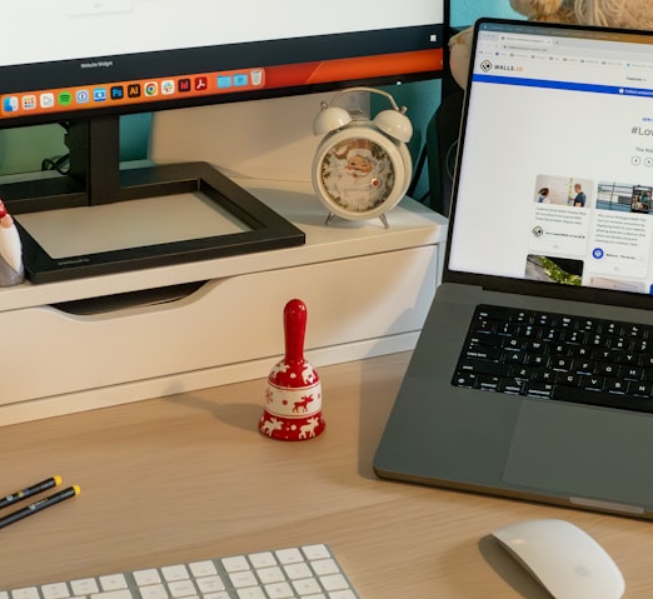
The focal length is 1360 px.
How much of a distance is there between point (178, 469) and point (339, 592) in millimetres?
199

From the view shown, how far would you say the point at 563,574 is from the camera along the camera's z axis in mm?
892

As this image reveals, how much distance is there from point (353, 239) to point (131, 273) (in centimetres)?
21

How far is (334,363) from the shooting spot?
1.21 metres

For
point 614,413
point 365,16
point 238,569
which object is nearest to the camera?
point 238,569

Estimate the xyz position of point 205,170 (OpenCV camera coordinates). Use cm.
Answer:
(-12, -12, 130)

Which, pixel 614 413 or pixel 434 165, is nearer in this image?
pixel 614 413

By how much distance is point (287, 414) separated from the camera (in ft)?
3.51

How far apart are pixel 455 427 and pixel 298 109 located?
15.8 inches

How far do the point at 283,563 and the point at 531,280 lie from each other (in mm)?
379

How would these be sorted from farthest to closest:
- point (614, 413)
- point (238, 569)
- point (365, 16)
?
point (365, 16)
point (614, 413)
point (238, 569)

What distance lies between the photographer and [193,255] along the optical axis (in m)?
1.11

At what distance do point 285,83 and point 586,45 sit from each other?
27cm

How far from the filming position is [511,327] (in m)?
1.14

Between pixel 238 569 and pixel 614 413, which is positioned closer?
pixel 238 569

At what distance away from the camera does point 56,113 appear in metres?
1.15

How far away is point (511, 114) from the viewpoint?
1157 millimetres

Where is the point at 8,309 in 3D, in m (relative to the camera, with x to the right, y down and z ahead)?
(-0.25, 0.01, 1.05)

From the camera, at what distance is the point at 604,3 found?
1.28 metres

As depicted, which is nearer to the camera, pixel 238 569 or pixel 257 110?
pixel 238 569

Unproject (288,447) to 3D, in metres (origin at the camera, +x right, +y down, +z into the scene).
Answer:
(-0.03, 0.11, 1.07)

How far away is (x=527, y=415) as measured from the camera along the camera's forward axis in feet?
3.47

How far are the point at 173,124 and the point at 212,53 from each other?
129mm
